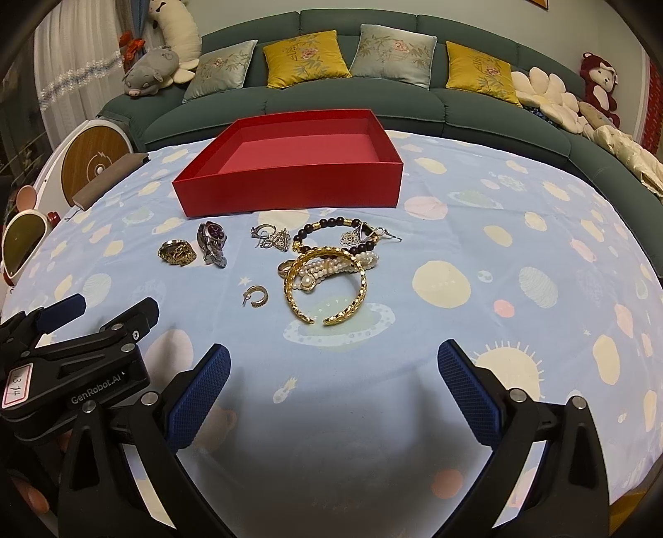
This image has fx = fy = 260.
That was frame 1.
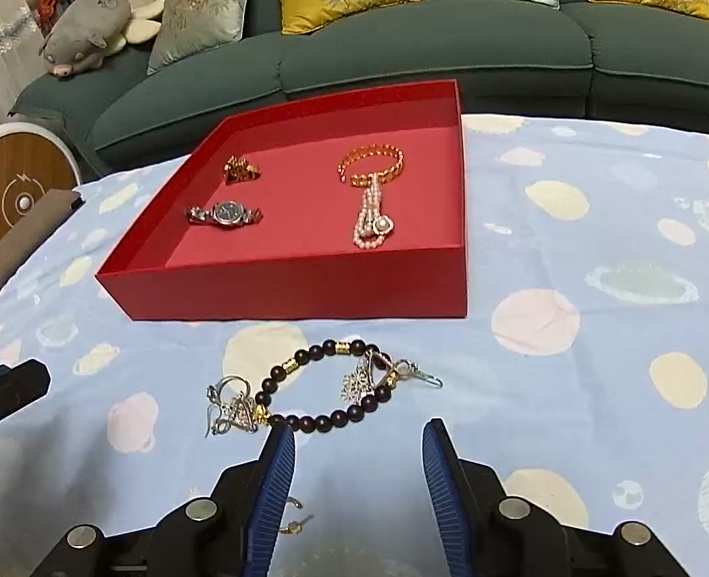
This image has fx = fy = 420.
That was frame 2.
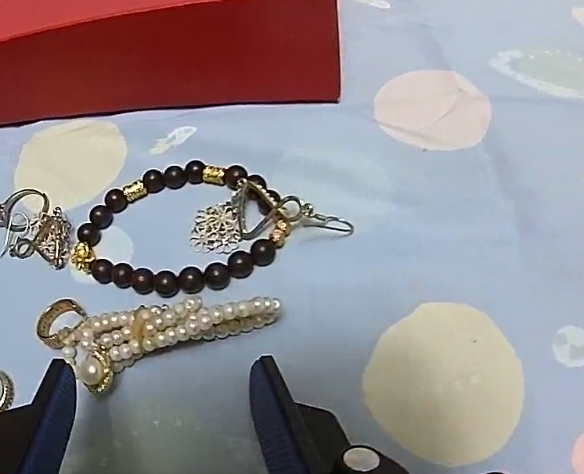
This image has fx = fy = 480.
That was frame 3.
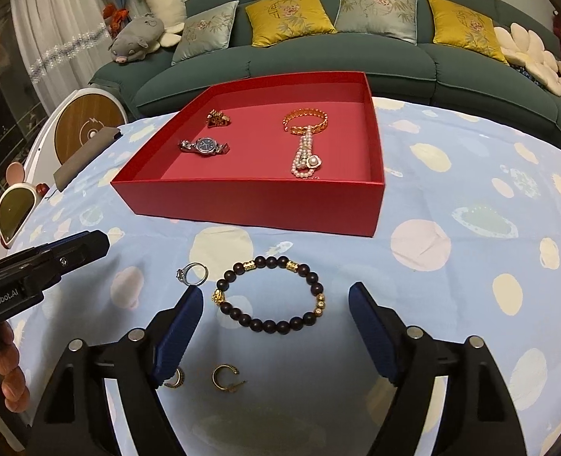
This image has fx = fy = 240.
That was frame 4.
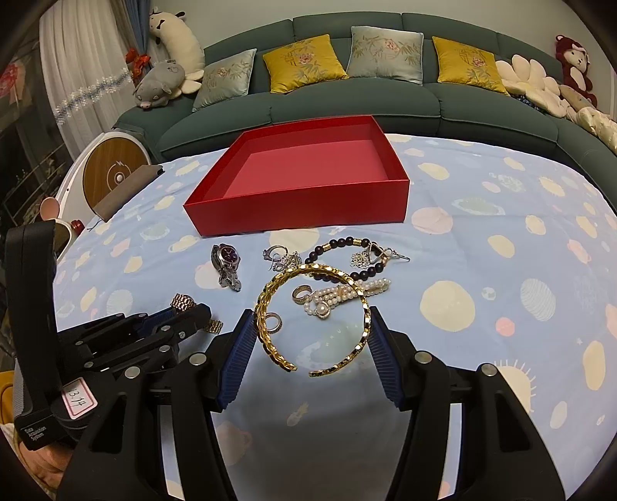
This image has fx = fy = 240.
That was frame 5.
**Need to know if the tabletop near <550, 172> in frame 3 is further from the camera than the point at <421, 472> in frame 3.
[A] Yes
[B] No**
A

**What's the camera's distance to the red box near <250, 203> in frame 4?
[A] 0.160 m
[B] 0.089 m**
A

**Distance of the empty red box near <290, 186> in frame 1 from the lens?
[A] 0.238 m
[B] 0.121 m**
A

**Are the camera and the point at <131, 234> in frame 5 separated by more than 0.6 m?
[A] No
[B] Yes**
A

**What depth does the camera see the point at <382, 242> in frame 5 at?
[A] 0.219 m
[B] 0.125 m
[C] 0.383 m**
A

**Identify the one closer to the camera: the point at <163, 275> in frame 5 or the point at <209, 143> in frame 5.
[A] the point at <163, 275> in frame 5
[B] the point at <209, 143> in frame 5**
A

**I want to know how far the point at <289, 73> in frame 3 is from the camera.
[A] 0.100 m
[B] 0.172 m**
B

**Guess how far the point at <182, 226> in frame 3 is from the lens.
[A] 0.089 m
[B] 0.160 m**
B

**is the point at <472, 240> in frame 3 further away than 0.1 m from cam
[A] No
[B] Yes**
B

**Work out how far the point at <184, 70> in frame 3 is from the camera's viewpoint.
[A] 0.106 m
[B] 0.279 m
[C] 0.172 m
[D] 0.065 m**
C

